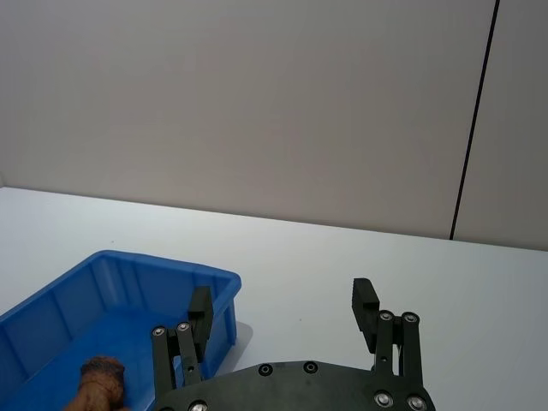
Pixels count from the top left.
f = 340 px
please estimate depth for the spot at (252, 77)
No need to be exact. Looks like 19 inches.
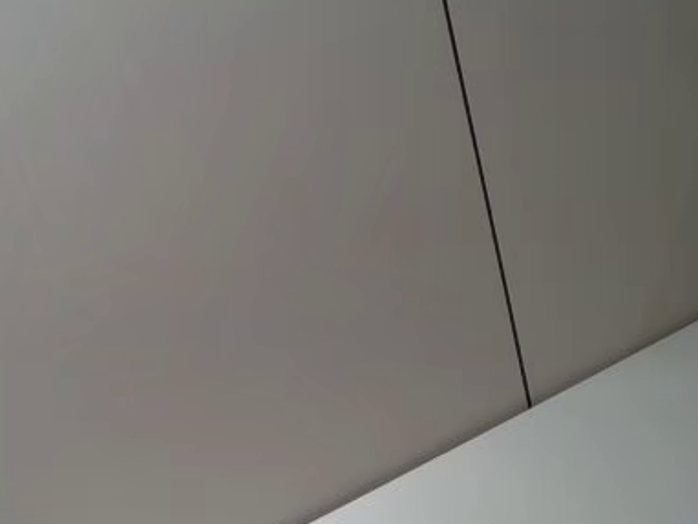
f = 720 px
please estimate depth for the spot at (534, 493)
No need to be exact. Looks like 22 inches.
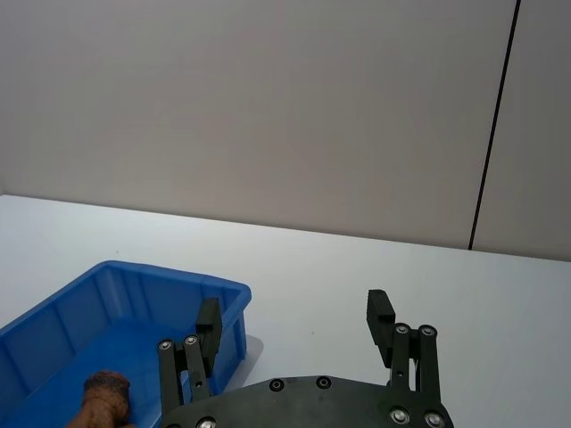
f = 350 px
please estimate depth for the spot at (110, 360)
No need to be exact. Looks like 13 inches.
